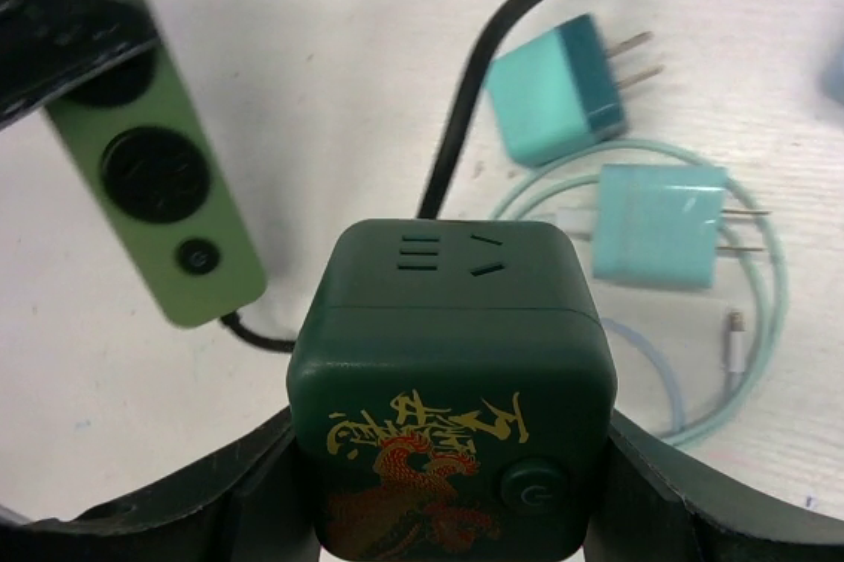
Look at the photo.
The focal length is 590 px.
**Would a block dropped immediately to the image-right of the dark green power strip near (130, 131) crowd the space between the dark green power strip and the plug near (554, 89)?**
yes

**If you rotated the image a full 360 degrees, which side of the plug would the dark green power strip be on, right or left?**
left

